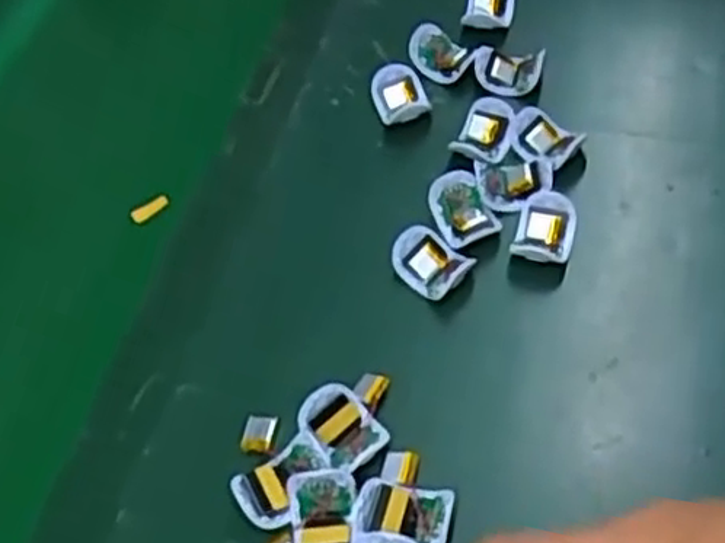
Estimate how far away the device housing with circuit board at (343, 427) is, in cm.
44.3
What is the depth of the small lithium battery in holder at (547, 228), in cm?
50.6
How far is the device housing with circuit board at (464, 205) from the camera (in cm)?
51.7
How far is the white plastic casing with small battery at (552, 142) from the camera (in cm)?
54.8
